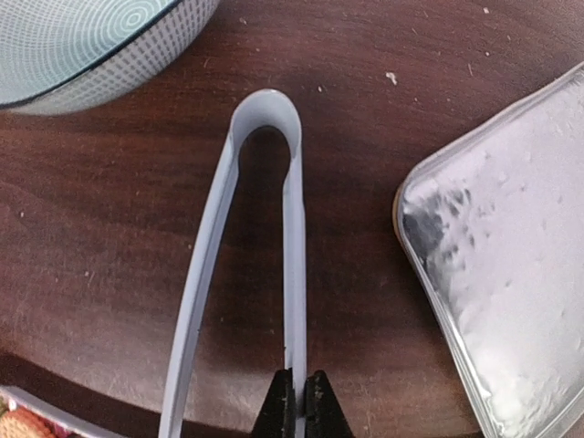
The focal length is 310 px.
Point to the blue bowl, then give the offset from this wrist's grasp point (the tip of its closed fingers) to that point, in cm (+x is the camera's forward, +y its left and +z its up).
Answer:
[73, 46], offset (0.4, 9.9, 12.9)

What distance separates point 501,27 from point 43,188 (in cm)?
25.1

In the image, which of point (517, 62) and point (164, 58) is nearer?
point (164, 58)

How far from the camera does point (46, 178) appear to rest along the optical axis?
0.110 metres

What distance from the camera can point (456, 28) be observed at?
12.3 cm

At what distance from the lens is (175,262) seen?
0.111m

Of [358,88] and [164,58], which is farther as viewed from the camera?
[358,88]

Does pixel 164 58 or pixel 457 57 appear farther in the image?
pixel 457 57

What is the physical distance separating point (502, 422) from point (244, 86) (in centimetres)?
20.4

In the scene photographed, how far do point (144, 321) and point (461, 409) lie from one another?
14.9cm

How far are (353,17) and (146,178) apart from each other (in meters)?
0.115

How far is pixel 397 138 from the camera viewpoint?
0.118 metres

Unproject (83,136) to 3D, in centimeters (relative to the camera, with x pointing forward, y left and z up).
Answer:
(11.2, 9.4, 3.6)

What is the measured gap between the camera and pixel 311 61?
0.118m

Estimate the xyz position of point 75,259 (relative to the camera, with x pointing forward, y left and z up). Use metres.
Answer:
(0.109, 0.095, -0.018)

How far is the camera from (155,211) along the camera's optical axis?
112 mm

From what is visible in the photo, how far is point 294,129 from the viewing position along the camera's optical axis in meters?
0.111

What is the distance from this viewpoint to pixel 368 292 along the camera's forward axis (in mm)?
114
